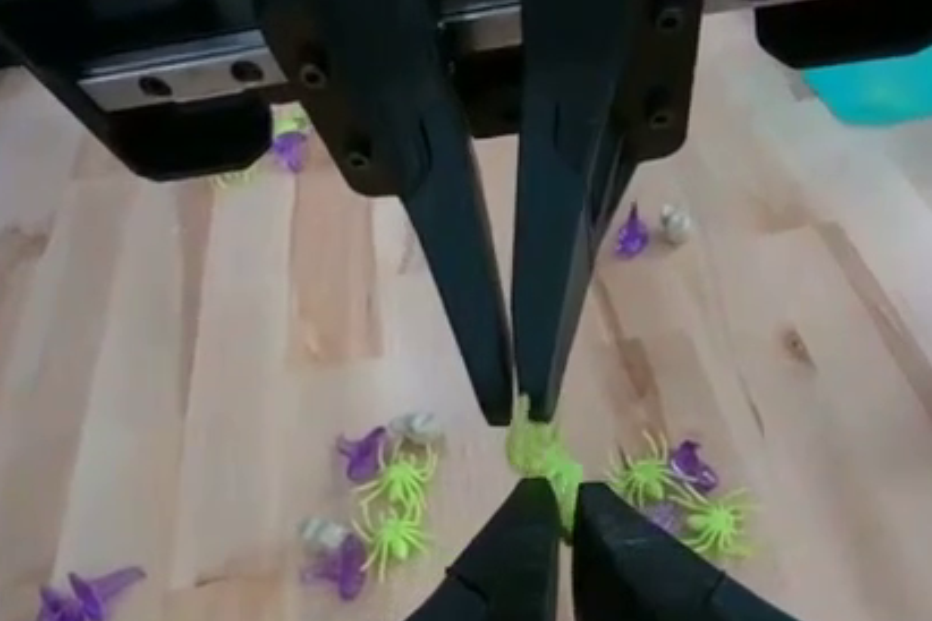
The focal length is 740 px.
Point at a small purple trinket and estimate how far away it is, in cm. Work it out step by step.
Pixel: (695, 470)
Edges: (678, 447), (708, 492)
Size in the image = sqrt((708 - 678)^2 + (492 - 447)^2) = 54 px
Actual size: about 2.0 cm
Distance from the camera = focal length * actual size / size in the image = 740 * 2.0 / 54 = 27.4 cm
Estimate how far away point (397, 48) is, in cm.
11.9
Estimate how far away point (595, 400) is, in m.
0.298
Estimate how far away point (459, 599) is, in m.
0.069
